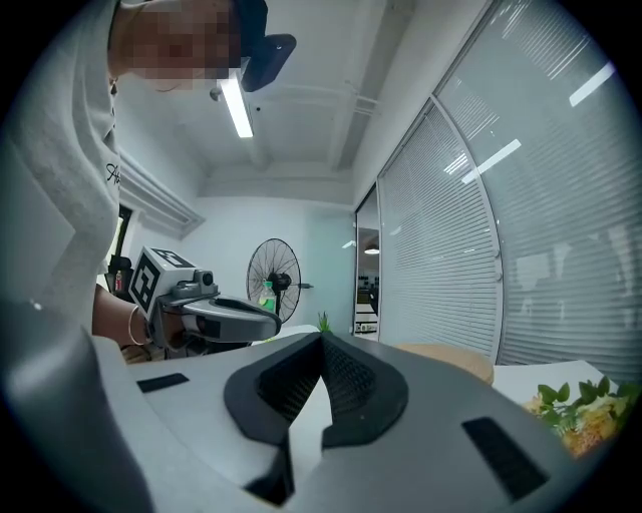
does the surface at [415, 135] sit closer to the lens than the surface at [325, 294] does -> yes
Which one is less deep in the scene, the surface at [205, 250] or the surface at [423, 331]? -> the surface at [423, 331]
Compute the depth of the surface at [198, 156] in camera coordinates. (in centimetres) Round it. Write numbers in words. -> two hundred thirteen centimetres
